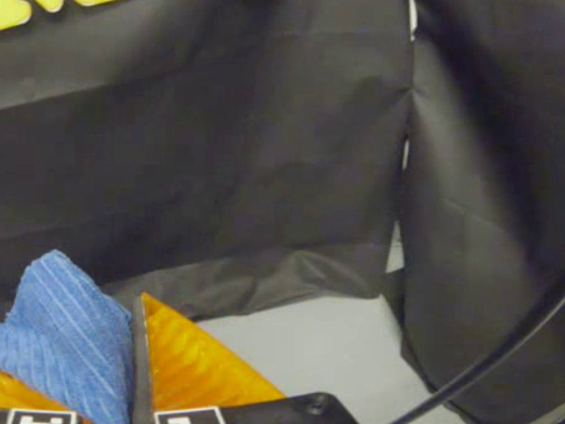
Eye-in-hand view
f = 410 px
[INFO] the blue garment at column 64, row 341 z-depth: 86 mm
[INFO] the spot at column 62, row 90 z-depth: 580 mm
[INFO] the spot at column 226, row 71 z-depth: 728 mm
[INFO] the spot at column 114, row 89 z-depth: 632 mm
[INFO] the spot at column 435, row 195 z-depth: 878 mm
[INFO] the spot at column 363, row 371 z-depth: 1090 mm
